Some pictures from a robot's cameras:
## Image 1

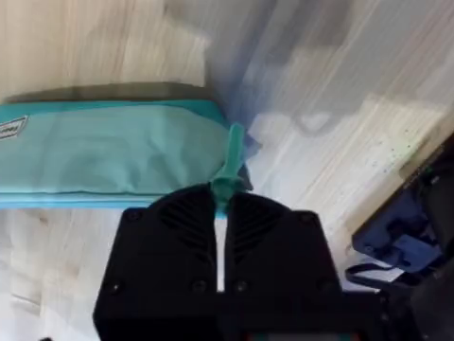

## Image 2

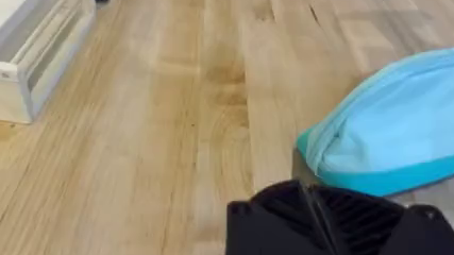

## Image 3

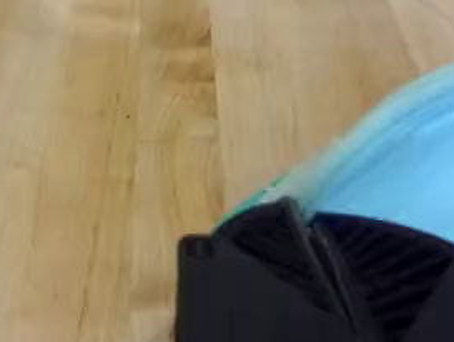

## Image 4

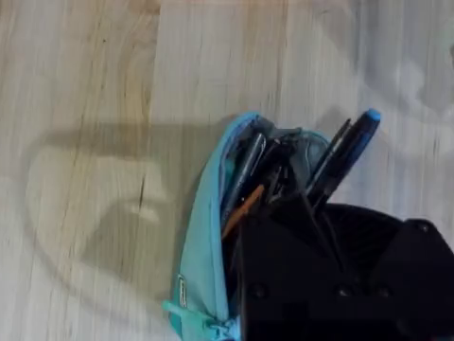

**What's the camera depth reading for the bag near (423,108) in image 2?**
30.0 centimetres

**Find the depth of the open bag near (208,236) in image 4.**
27.5 centimetres

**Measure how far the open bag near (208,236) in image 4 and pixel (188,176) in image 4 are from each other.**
9.6 centimetres

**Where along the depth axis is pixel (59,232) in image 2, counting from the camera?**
24.5 centimetres

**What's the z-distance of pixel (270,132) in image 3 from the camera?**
34.3 centimetres

